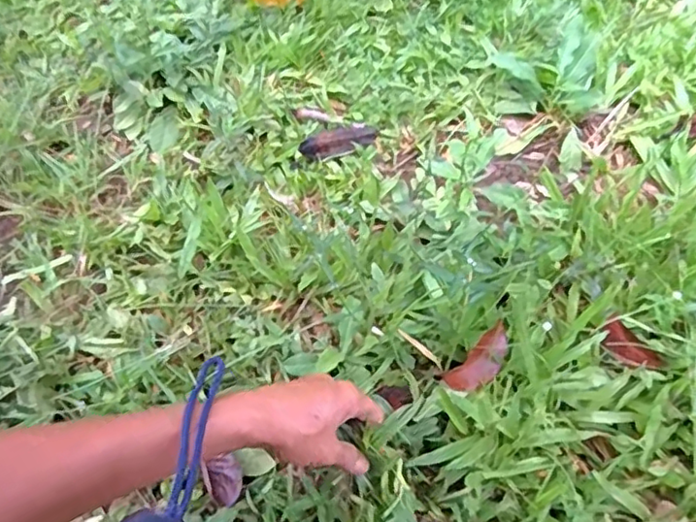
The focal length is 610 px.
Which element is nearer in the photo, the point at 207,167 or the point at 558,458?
the point at 558,458

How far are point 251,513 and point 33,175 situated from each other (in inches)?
18.49

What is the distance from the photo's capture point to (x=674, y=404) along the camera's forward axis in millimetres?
561

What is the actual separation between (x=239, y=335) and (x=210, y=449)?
0.236 metres

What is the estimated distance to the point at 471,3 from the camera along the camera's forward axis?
0.775m

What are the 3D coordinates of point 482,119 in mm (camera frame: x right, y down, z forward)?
(160, -168, 723)

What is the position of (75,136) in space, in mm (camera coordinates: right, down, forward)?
(-331, -151, 732)

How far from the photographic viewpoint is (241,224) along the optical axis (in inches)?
25.39

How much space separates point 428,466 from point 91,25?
2.283 feet

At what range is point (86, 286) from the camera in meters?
0.621

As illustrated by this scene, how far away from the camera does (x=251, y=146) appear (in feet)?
2.358

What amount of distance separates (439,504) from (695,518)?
21.9cm

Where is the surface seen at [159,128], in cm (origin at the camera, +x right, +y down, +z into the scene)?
(-23.0, -16.2, 73.7)

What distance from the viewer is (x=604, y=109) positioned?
73.0 centimetres

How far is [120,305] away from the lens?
62.6 cm

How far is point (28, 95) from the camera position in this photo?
0.774 meters

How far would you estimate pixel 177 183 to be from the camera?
0.697 meters

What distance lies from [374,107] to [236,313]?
31.2 centimetres

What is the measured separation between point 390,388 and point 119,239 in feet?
1.097

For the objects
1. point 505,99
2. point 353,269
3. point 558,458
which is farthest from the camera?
point 505,99

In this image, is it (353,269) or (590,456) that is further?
(353,269)

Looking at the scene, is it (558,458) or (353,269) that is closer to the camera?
(558,458)

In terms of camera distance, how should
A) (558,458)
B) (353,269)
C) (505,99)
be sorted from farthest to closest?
(505,99), (353,269), (558,458)
